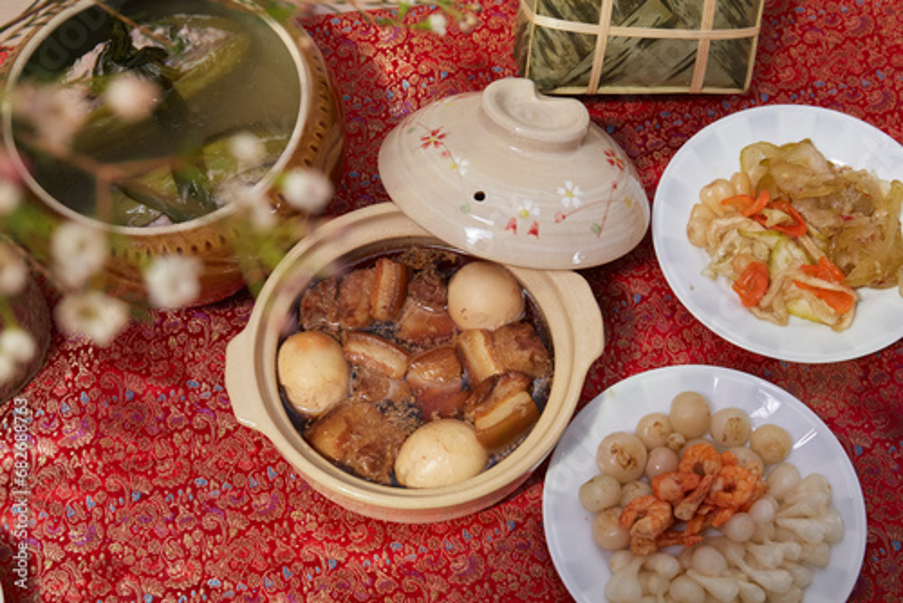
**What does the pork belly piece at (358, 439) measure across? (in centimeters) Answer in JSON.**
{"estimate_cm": 4.3}

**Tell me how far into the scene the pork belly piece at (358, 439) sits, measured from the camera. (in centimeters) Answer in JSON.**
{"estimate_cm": 82.1}

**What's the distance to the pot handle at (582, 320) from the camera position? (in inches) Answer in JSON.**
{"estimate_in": 32.2}

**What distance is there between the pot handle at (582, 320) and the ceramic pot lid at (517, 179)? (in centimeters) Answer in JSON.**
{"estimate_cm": 9.7}

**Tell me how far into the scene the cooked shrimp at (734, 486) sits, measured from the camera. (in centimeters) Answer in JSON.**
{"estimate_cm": 81.7}

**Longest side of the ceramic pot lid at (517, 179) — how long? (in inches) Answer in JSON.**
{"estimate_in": 6.7}

